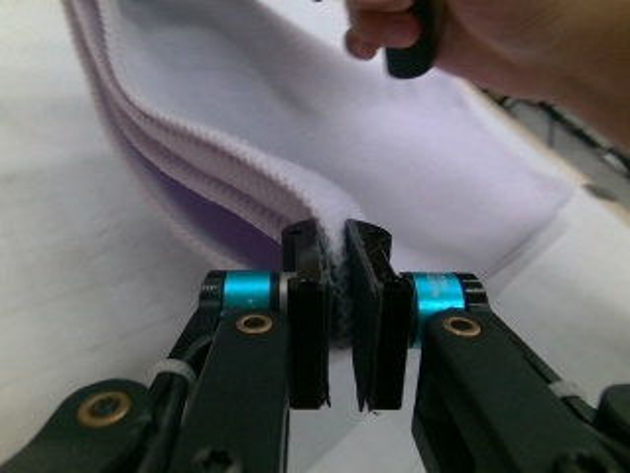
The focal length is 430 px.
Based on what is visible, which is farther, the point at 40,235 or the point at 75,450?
the point at 40,235

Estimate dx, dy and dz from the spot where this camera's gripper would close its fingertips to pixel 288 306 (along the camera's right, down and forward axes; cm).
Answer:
(-0.8, 0.5, -3.6)

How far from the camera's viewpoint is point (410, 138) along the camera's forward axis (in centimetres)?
33.2

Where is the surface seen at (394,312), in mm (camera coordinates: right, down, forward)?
(14, 14, 77)

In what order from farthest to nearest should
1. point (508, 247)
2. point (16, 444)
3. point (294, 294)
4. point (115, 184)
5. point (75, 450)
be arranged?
1. point (508, 247)
2. point (115, 184)
3. point (16, 444)
4. point (294, 294)
5. point (75, 450)

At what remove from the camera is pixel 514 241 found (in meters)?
0.32

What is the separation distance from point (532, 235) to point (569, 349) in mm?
106

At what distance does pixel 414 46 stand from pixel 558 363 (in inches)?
7.43

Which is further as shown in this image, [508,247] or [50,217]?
[508,247]

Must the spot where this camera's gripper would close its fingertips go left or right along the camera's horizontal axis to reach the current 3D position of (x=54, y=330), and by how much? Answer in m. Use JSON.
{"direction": "left", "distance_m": 0.092}

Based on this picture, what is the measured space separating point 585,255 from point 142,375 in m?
0.35

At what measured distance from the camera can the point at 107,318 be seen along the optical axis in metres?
0.15

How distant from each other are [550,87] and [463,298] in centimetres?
15.6

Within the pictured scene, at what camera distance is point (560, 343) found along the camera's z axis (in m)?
0.26

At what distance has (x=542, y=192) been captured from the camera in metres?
0.40

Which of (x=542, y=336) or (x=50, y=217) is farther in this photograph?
(x=542, y=336)

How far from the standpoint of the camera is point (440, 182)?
1.018 ft

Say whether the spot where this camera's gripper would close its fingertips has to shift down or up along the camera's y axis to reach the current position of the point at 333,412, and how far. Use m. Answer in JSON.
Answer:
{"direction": "down", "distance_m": 0.061}

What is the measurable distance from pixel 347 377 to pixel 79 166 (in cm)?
15.2

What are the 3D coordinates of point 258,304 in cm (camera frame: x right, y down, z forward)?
(-1.1, 1.3, 8.0)

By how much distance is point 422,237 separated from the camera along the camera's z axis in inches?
10.62

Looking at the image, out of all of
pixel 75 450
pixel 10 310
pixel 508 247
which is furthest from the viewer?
pixel 508 247

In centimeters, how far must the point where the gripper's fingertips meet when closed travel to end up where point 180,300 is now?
8.1

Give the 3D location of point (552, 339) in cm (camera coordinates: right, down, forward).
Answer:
(14.0, 6.1, 25.9)

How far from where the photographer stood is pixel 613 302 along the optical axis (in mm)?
323

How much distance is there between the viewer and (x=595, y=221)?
16.39 inches

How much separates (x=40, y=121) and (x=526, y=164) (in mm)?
406
